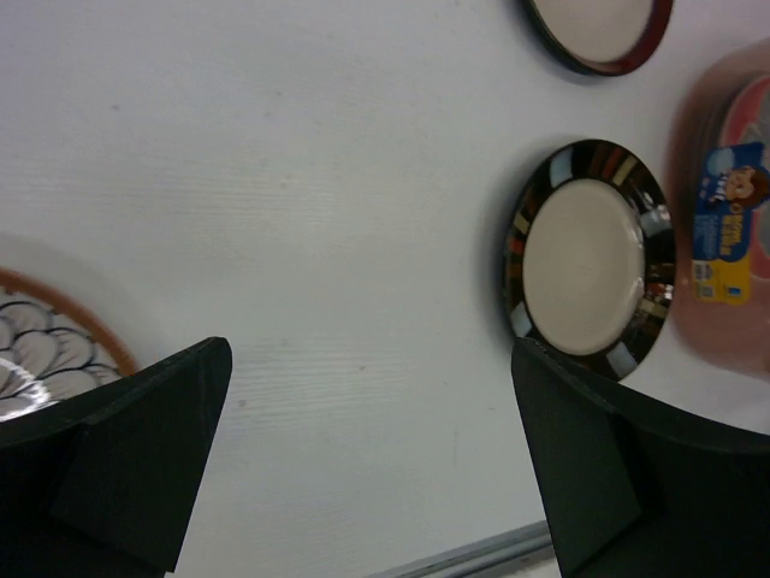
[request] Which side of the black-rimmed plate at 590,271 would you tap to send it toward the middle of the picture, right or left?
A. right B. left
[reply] A. right
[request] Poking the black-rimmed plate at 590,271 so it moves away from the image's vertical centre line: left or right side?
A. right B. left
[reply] B. left
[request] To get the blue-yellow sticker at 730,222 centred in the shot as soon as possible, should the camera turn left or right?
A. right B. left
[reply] A. right
